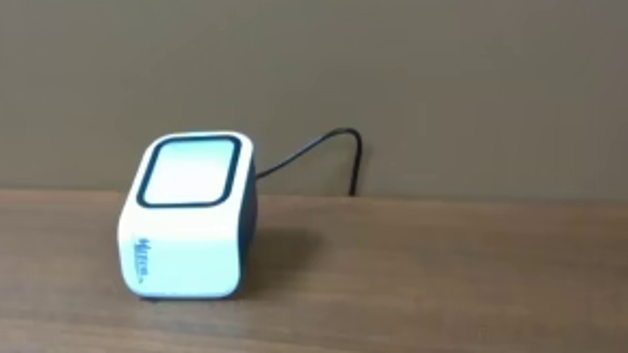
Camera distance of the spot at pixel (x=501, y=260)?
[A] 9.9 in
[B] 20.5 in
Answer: [B]
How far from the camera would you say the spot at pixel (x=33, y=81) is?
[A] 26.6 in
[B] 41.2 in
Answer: [A]
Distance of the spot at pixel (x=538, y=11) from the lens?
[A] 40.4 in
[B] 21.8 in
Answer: [B]
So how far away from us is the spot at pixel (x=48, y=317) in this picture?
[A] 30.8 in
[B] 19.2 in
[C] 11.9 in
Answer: [B]
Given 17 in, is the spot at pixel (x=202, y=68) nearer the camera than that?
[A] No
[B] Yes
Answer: [A]
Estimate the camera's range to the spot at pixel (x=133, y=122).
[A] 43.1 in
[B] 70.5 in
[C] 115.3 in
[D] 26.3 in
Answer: [D]
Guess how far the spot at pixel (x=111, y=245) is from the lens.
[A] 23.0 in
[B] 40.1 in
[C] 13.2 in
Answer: [A]
